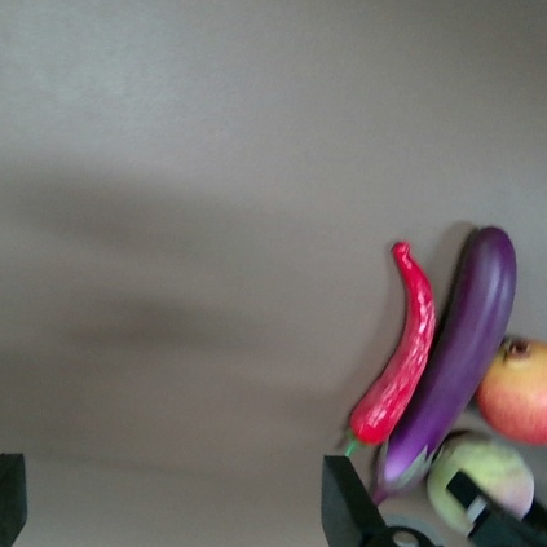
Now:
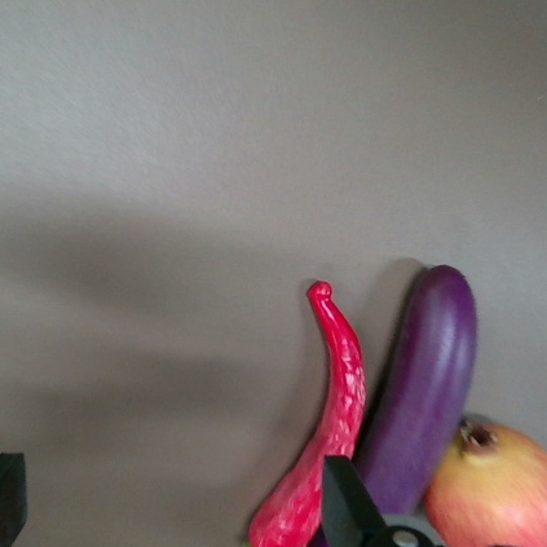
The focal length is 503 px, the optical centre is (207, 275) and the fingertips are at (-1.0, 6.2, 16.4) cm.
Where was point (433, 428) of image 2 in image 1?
[484, 343]
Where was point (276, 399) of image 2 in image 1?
[369, 327]
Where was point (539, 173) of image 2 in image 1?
out of view
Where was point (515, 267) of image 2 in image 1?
[545, 224]
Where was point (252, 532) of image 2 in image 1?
[354, 420]
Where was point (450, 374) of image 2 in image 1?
[497, 304]
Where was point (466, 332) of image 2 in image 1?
[508, 275]
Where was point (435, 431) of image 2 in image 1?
[485, 345]
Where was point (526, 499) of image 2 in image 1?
out of view
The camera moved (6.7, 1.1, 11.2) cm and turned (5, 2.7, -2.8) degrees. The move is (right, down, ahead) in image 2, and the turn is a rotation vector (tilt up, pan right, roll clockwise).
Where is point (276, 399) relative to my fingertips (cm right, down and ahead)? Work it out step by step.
In image 1: (369, 327)
Lens distortion: small
Corrected for the turn = (369, 327) rotated by (-5, -2.7, 2.8) degrees = (341, 378)
Disparity in x = 341 - 276 = 65 px
Pixels from centre = 341 - 207 = 134 px
Depth = (focal length * move right - pixels from centre * move ahead) / disparity = (503 * 6.7 - 134 * 11.2) / 65 = (3370.1 - 1500.8) / 65 = 1869.3 / 65 = 28.8 cm
Right of the camera = (x - centre x) * depth / focal length = (276 - 207) * 28.8 / 503 = 4.0 cm
Down from the camera = (y - centre y) * depth / focal length = (399 - 275) * 28.8 / 503 = 7.1 cm
From the fingertips = (right, down, depth) - fingertips = (4.0, 7.1, 28.8) - (-1.0, 6.2, 16.4) = (5.0, 0.9, 12.4) cm
If I closed now, would that point be between the fingertips? no
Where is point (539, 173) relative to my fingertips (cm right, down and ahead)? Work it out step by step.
In image 1: out of view, so can't triangulate
Depth ≈ 28.8 cm
Right of the camera ≈ 19.3 cm
Down from the camera ≈ -5.9 cm
From the fingertips = (right, down, depth) - fingertips = (19.3, -5.9, 28.8) - (-1.0, 6.2, 16.4) = (20.3, -12.1, 12.4) cm
If I closed now, would that point be between the fingertips? no
